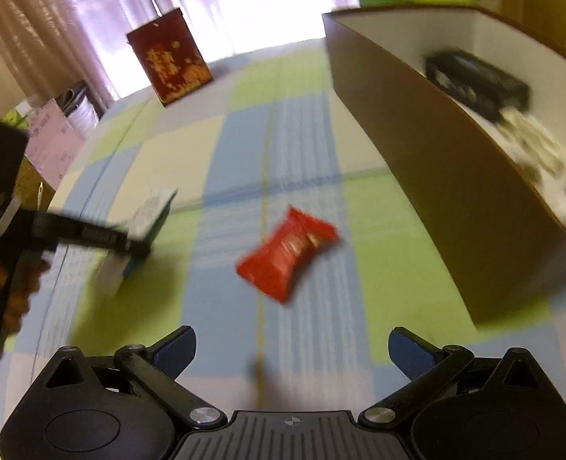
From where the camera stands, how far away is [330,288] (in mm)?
211

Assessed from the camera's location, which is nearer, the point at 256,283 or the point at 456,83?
the point at 256,283

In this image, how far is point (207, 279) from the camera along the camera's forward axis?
24.4 centimetres

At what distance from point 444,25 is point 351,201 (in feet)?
1.01

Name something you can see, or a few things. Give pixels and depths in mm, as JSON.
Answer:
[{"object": "black carton", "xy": [476, 83], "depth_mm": 258}]

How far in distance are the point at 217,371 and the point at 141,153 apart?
35.1 cm

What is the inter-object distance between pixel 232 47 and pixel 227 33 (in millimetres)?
81

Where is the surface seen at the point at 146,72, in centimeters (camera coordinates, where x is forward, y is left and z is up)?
(41.3, 22.8, 26.8)

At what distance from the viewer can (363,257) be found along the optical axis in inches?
8.69

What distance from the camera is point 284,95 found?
1.306 feet

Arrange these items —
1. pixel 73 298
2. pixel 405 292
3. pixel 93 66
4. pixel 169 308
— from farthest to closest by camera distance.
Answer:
pixel 93 66 → pixel 73 298 → pixel 169 308 → pixel 405 292

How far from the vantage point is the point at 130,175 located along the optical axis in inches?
15.00

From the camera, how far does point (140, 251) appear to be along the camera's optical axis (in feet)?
0.74

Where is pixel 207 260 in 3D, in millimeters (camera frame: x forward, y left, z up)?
(256, 66, -26)

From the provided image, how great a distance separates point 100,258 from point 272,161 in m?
0.23

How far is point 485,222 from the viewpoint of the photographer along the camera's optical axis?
12.7cm

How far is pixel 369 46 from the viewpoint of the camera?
0.19 meters

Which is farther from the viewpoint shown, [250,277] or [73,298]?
[73,298]
